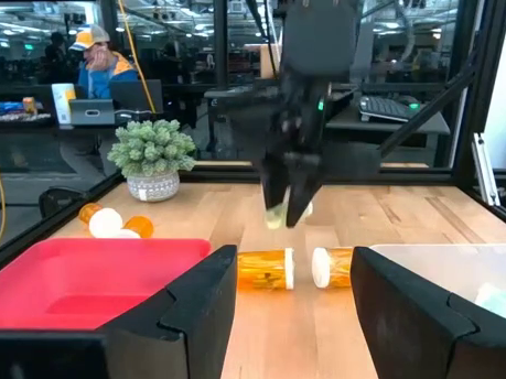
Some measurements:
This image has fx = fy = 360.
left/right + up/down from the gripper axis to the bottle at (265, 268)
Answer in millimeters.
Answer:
10 to the left; 152 down
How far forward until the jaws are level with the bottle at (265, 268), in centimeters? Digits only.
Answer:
26
